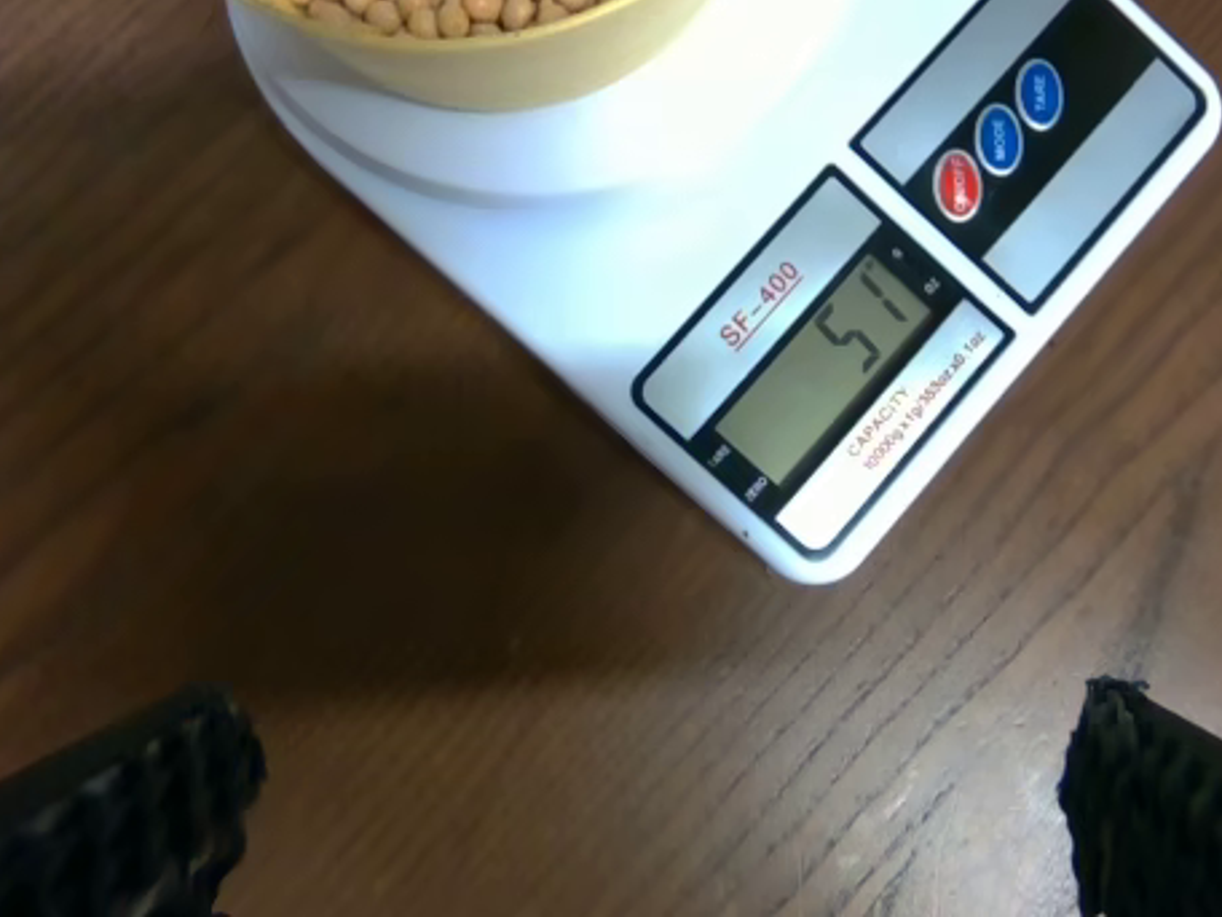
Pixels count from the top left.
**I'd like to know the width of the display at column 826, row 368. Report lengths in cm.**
1.8 centimetres

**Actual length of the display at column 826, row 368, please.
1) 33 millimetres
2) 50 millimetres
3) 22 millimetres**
2) 50 millimetres

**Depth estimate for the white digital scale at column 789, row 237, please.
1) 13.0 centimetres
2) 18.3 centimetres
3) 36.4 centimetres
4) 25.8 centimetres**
2) 18.3 centimetres

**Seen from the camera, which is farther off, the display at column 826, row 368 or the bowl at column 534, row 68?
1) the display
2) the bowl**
1) the display

